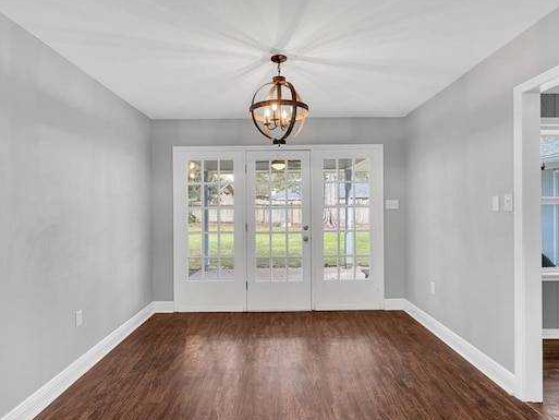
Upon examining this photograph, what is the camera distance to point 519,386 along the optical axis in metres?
2.40

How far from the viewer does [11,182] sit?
2.12 m

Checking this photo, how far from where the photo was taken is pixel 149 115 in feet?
14.2

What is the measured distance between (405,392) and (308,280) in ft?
6.97

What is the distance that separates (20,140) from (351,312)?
3.80 meters

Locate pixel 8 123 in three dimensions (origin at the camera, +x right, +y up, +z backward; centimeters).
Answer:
(-163, 52, -211)

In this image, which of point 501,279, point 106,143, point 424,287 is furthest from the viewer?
point 424,287

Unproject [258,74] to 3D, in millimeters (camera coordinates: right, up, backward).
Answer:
(-180, 1174, -3060)

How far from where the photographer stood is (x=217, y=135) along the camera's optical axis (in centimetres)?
454

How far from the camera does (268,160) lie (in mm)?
4555

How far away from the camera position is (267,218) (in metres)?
4.55

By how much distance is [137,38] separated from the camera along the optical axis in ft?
7.85

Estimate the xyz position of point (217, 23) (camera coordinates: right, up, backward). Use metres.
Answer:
(-0.39, 1.17, -2.22)

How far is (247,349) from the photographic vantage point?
3293 mm

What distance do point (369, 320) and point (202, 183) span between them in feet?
8.71

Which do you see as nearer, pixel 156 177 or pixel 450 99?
pixel 450 99

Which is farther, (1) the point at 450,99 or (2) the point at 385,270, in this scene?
(2) the point at 385,270

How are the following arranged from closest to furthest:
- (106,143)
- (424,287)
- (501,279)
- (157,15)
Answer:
(157,15)
(501,279)
(106,143)
(424,287)

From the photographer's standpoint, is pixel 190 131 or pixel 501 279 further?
pixel 190 131

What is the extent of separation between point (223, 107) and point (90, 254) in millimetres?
2086

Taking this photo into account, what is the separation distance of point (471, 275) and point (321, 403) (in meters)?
1.68

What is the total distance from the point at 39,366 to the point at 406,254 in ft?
12.9

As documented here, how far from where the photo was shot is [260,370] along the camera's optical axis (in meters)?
2.87
